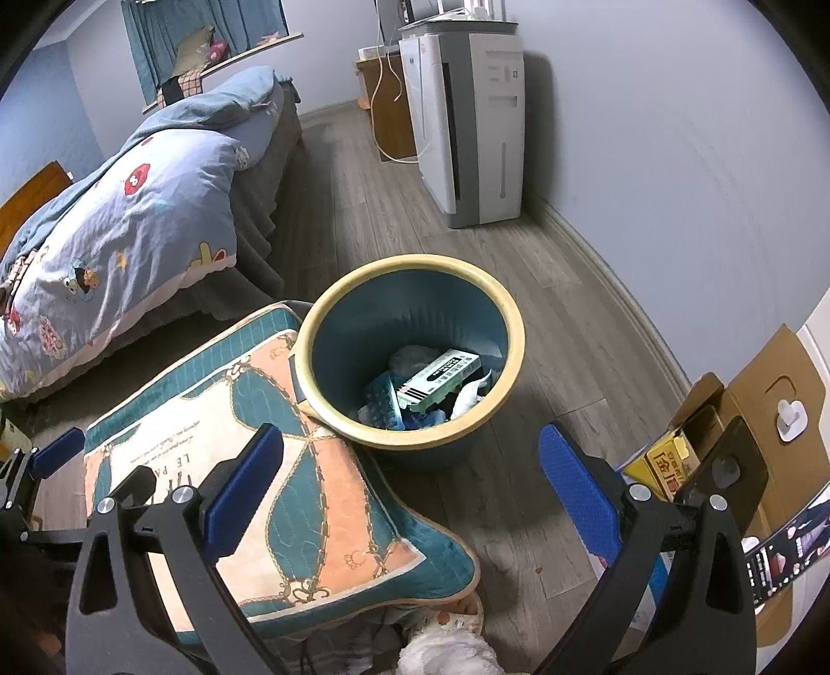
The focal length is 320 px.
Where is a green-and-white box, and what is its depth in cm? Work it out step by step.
Location: (439, 376)
Opposite edges: (401, 408), (474, 353)
Span in the image = sqrt((474 - 401)^2 + (408 - 353)^2) = 91 px
True span: about 14.0 cm
Depth = focal length * true span / span in the image = 320 * 14.0 / 91 = 49.2 cm
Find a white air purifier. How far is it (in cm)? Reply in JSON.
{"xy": [467, 130], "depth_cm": 64.9}
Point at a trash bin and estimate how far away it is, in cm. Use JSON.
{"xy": [506, 332], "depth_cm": 35.1}
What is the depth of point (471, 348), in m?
0.499
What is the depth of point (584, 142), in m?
0.532
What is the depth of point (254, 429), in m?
0.337
